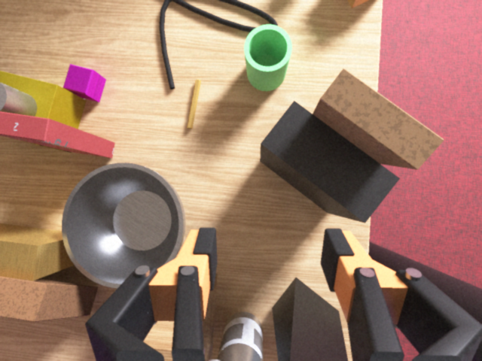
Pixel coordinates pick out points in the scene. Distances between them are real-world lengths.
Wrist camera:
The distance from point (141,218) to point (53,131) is 133 mm.
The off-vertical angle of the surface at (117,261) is 32°.
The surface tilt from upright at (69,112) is 0°.
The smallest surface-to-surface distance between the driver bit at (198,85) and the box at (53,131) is 87 mm.
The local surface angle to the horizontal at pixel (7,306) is 19°.
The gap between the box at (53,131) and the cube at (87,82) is 45 mm.
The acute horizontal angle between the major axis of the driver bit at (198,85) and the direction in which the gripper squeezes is 80°.
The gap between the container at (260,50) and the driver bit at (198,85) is 54 mm.
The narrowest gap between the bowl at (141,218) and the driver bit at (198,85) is 66 mm.
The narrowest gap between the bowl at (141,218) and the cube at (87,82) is 90 mm.
